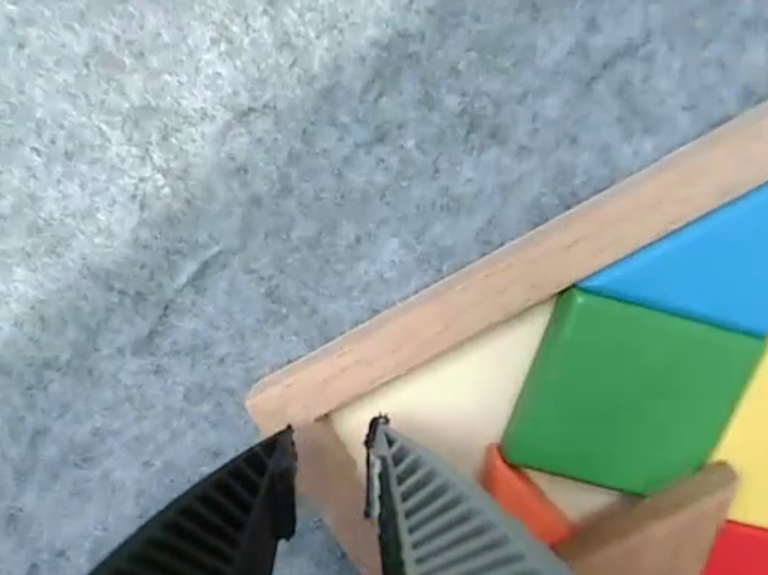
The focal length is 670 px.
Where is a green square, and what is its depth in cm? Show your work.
Pixel: (634, 387)
Opposite edges: (530, 372), (723, 424)
Apparent size = √((723 - 530)² + (424 - 372)²) = 200 px
Actual size ≈ 3.5 cm
Depth = focal length × actual size / apparent size = 670 × 3.5 / 200 = 11.7 cm
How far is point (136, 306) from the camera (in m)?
0.130
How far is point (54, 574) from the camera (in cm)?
15.2
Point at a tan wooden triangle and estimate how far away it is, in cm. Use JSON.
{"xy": [640, 559], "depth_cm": 12.4}
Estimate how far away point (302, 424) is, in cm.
12.9
